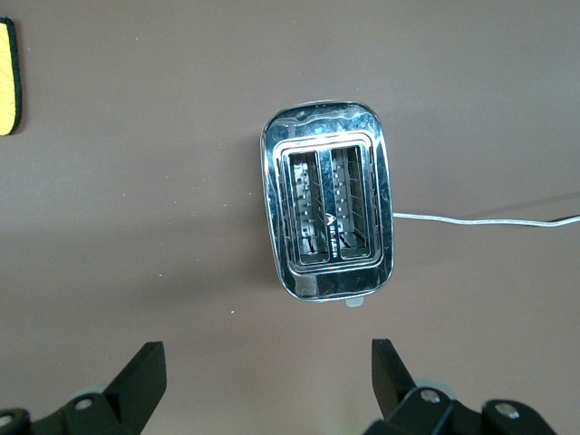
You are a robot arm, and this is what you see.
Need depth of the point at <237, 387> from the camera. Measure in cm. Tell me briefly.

The point at <237, 387> has a depth from the camera of 65.9 cm.

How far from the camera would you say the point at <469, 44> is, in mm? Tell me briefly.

The point at <469, 44> has a depth from the camera of 571 mm.

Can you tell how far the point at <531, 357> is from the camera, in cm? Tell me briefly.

The point at <531, 357> is at a depth of 65.5 cm.

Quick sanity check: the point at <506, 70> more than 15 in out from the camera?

Yes.

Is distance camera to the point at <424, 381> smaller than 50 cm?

No.

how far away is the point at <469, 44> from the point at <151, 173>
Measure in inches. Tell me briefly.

distance from the point at <151, 173> to the point at <469, 44> is roughly 22.5 in

